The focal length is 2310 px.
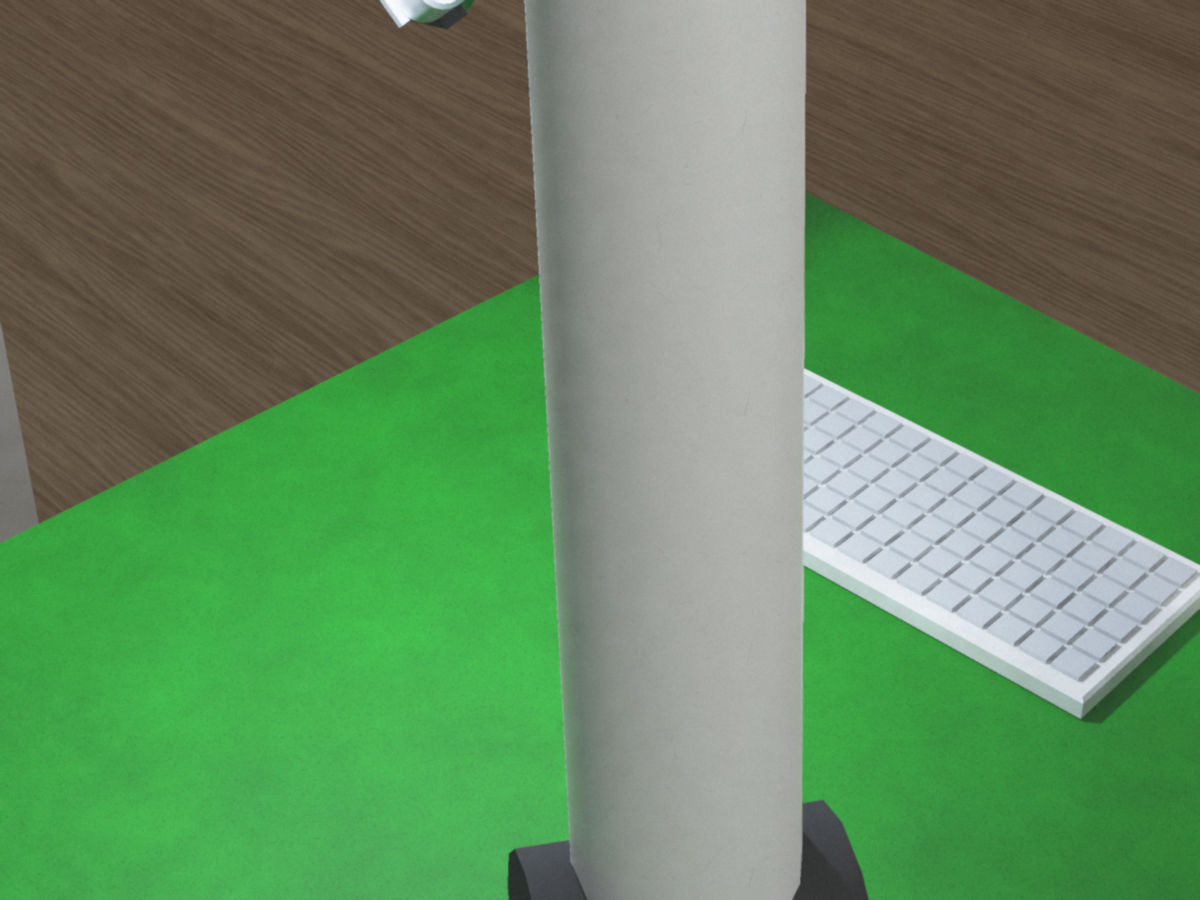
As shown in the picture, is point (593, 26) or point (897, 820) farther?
point (897, 820)

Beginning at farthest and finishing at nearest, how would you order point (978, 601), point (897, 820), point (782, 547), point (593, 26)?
1. point (978, 601)
2. point (897, 820)
3. point (782, 547)
4. point (593, 26)

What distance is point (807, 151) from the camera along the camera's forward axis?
3.46m

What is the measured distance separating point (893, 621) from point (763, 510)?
53.5cm

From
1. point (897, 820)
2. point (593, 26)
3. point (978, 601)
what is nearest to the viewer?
point (593, 26)

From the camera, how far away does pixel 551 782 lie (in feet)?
3.61

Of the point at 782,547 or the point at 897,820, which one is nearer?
the point at 782,547

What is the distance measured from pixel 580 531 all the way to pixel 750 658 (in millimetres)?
65

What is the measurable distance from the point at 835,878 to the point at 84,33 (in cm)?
325.0

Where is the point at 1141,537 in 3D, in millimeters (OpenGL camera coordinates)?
(287, -46, -1223)

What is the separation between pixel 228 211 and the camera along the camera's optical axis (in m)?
3.32

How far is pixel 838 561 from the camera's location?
3.962 feet

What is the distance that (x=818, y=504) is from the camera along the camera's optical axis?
1.24 meters

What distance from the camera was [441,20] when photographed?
1.07m

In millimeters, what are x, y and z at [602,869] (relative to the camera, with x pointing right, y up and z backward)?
(1, -134, -735)

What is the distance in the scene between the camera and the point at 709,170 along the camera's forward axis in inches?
24.21

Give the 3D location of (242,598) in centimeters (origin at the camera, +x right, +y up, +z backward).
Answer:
(-18.7, -7.8, -120.6)

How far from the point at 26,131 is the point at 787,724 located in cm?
299.6

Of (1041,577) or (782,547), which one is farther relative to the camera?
(1041,577)

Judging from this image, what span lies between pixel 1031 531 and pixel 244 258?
214.8 cm

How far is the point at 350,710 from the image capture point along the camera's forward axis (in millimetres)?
1139

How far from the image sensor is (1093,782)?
1.10 meters

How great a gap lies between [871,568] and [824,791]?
0.15 metres
